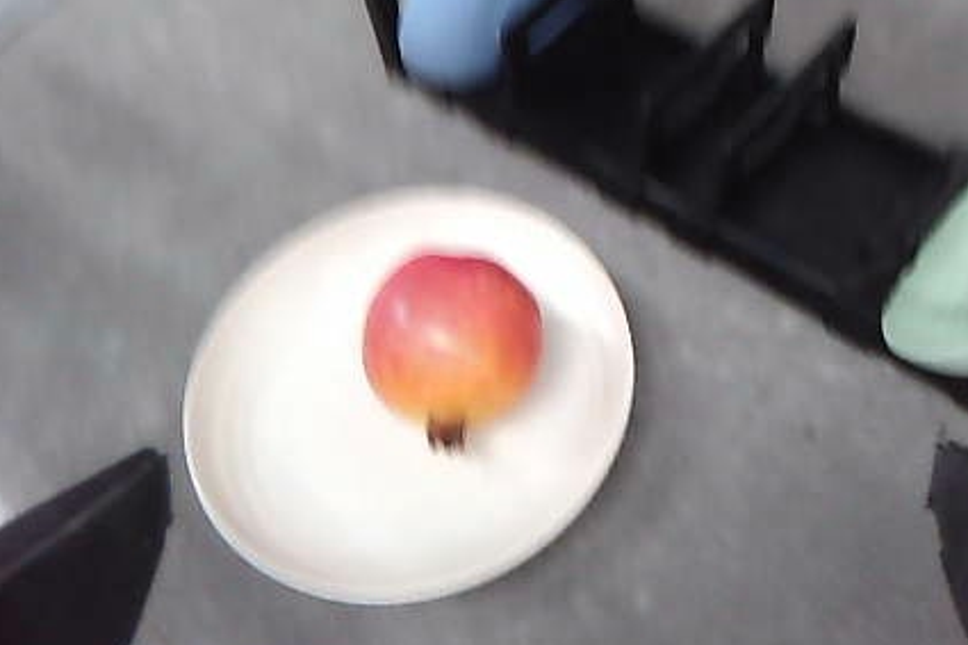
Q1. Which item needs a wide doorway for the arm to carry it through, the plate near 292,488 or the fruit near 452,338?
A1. The plate

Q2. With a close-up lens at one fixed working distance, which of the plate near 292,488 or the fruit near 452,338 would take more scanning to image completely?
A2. The plate

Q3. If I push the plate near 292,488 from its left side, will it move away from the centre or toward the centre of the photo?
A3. Toward the centre

